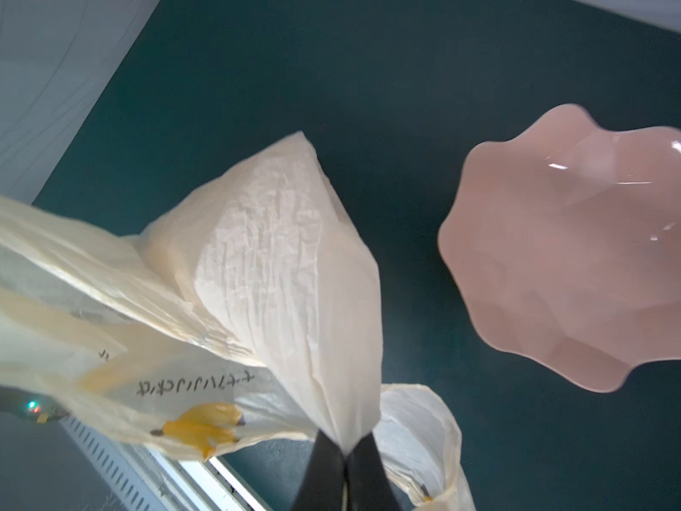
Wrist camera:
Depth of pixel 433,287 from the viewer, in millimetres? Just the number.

354

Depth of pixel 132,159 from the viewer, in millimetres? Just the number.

484

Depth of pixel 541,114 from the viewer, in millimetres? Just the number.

356

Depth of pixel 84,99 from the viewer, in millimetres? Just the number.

520

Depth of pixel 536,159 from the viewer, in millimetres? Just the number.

334

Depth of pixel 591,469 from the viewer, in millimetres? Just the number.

296

